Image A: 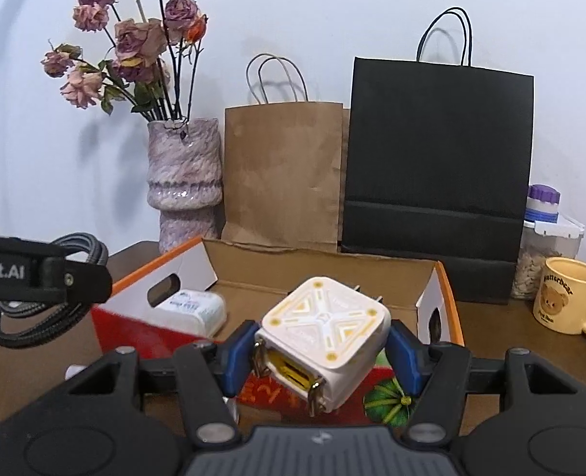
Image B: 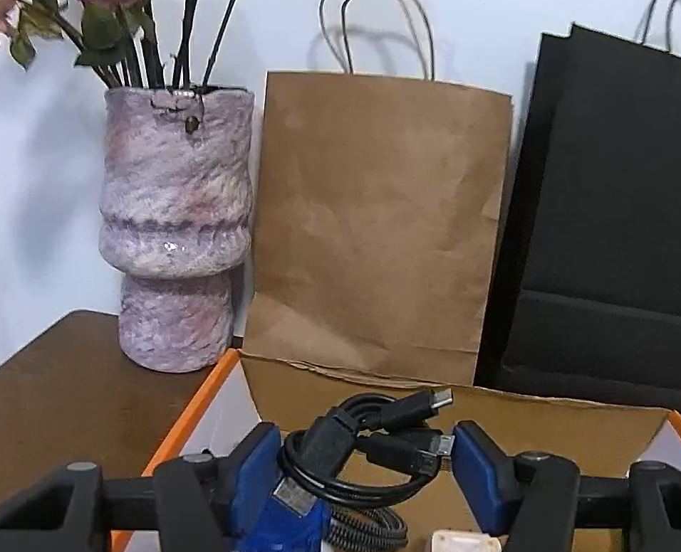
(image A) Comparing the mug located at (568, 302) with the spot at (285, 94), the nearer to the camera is the mug located at (568, 302).
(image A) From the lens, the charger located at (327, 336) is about 0.119 m away.
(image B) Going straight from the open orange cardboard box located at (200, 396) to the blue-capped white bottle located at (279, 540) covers 0.111 m.
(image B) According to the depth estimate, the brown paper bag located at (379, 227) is 0.428 m from the camera.
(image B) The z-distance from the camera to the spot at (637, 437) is 0.343 m.
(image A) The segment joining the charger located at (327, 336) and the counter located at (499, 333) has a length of 0.365 m.
